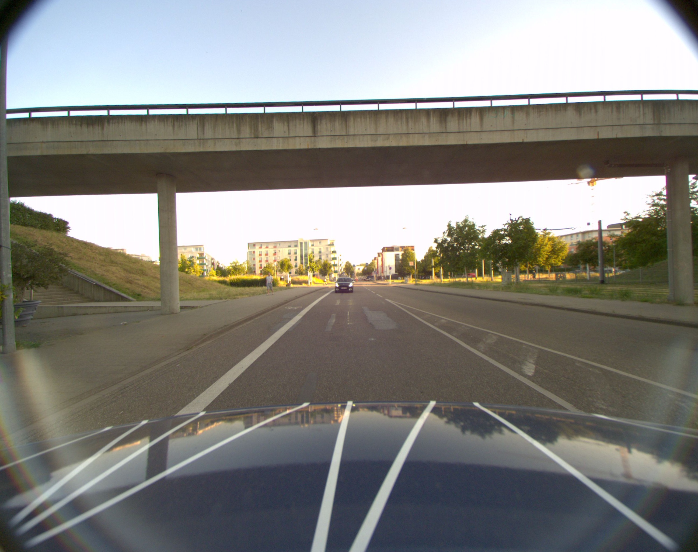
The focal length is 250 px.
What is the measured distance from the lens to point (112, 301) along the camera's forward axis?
1441cm

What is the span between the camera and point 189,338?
634 cm

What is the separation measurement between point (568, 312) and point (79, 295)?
2514cm

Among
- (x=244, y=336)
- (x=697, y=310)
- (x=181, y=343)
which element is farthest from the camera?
(x=697, y=310)

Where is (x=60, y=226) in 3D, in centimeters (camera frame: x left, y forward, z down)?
(2378, 2008, -431)

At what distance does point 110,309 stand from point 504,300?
20.1 metres

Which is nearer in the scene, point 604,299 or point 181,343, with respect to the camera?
point 181,343

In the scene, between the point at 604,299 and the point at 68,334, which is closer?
the point at 68,334

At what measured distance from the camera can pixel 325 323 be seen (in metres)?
8.71

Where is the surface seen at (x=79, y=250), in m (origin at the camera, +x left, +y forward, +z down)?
(20.58, 18.65, -2.16)

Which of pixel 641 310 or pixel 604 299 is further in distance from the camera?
pixel 604 299

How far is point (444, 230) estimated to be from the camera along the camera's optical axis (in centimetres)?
2783

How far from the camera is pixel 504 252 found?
21.3 m

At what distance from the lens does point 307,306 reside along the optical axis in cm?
1325

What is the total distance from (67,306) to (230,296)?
7797 millimetres

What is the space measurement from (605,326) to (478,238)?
19763 mm

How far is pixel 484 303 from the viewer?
13409mm

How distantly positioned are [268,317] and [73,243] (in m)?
21.2

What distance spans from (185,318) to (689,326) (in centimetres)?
1595

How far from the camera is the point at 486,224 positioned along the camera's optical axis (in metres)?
26.9

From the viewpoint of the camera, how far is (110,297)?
14401 mm

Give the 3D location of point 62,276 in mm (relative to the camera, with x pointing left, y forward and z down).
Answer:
(10768, 9157, -95)

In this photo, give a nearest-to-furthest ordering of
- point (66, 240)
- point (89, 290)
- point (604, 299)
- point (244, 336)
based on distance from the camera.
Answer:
1. point (244, 336)
2. point (604, 299)
3. point (89, 290)
4. point (66, 240)
